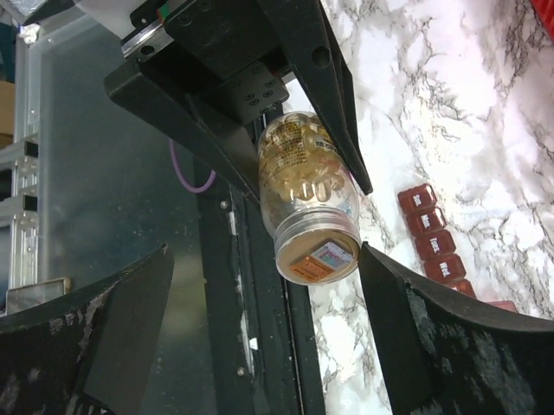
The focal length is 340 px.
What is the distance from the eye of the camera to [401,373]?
10.0 cm

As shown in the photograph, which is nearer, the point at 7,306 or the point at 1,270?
the point at 7,306

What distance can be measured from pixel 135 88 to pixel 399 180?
0.36 meters

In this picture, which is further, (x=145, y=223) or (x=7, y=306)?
(x=7, y=306)

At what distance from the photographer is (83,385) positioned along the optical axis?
7.9cm

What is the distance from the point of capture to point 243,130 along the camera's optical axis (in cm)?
22.5

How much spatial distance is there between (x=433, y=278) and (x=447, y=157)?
148mm

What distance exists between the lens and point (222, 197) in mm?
520

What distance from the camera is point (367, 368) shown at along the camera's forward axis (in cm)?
41.3

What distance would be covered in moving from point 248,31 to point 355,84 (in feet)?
1.14

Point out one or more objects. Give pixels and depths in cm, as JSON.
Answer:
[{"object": "yellowish pills", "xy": [303, 186], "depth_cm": 15.8}, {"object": "maroon container strip", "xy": [433, 232], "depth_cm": 38.5}]

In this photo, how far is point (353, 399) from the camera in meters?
0.41

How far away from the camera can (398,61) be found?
1.480 feet

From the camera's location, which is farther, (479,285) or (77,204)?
(77,204)

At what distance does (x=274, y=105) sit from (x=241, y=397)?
0.41 metres

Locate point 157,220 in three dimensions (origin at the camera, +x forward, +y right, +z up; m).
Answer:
(0.563, -0.203, -0.018)

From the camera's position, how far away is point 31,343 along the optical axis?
0.206 ft

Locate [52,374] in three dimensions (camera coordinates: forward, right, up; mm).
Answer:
(69, -46, -34)
